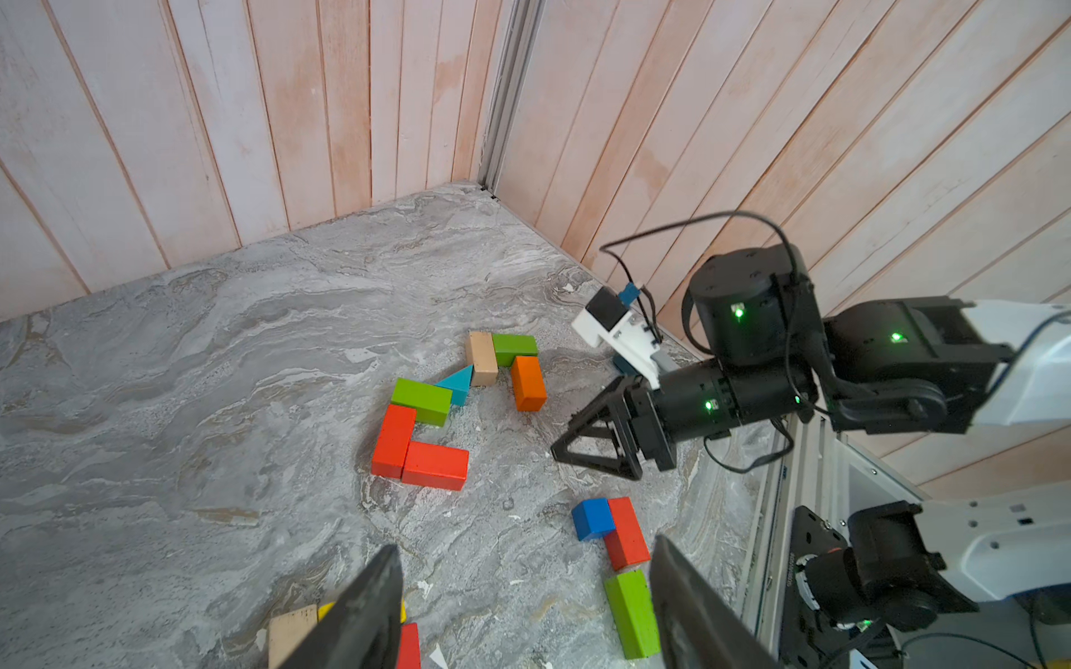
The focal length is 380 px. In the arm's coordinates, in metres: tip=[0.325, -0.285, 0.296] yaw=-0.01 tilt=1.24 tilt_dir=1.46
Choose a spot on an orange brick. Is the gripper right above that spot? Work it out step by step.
Orange brick: pixel (529, 381)
Going straight down, the gripper lands at: (423, 665)
Gap right in the image ≈ 0.080 m
Gap up in the image ≈ 0.255 m
Image right, in the arm's axes = (cos(yaw), sin(yaw)) = (cos(-0.01), sin(-0.01)) = (1.000, -0.010)
Image up, in the arm's axes = (-sin(yaw), cos(yaw)) = (0.010, 1.000)
Move = gap right × image right + gap up × image up = 0.080 × (1.000, -0.010) + 0.255 × (0.010, 1.000) = (0.083, 0.254) m
Goal = tip + move = (0.325, -0.285) + (0.083, 0.254) = (0.408, -0.031) m
Distance to move = √(0.083² + 0.254²) = 0.267 m
Lined up (within 0.02 m)? 0.267 ≥ 0.02, so no
